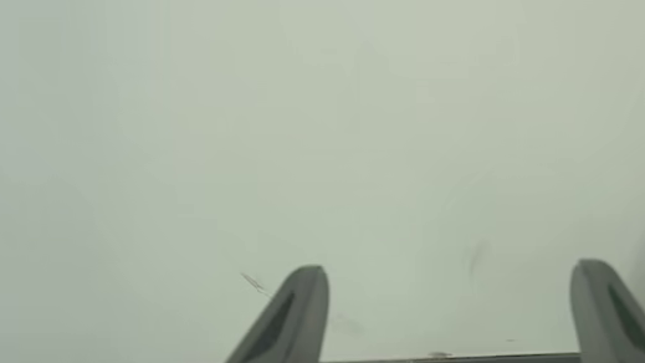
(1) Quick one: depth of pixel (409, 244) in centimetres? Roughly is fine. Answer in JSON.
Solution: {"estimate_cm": 62}
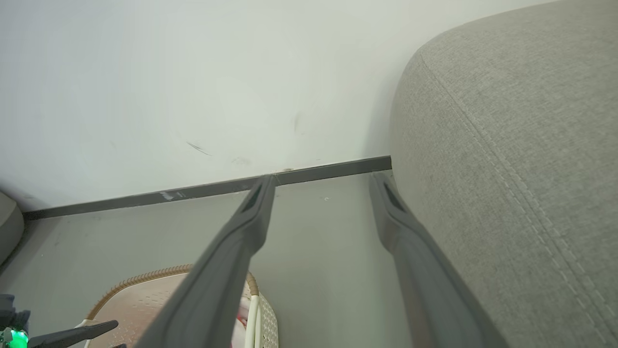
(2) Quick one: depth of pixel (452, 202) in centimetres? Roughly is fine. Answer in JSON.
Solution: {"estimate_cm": 20}
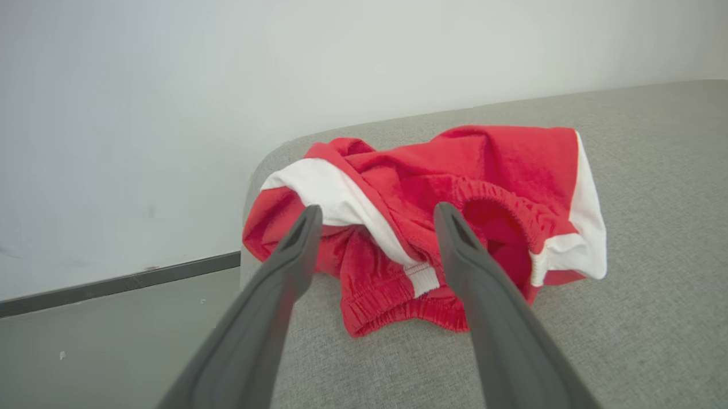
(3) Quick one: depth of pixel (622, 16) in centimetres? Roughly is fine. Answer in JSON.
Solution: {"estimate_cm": 41}
